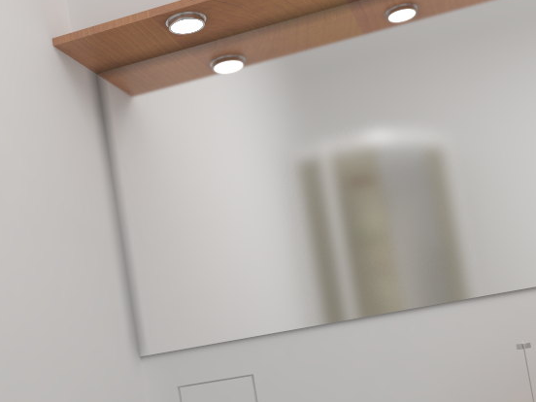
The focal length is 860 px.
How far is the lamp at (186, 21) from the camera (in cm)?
237.9
